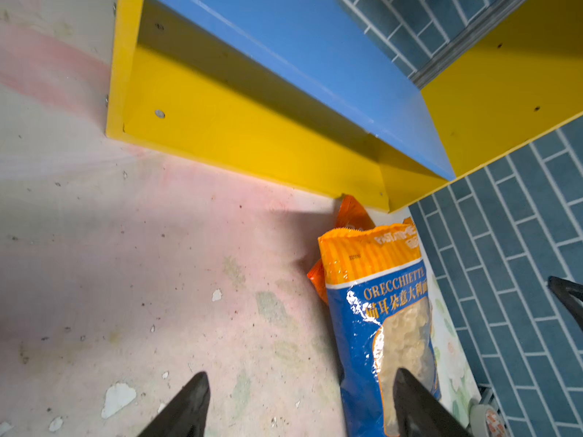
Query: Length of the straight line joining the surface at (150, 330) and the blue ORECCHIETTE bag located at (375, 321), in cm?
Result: 21.9 cm
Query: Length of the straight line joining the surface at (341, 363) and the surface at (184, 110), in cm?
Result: 34.5 cm
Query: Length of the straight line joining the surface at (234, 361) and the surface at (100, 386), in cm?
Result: 10.1 cm
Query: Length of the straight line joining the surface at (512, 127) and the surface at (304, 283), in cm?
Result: 40.7 cm
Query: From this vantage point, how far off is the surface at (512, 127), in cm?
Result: 39.1 cm
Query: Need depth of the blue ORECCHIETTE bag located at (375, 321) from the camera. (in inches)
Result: 10.2 in
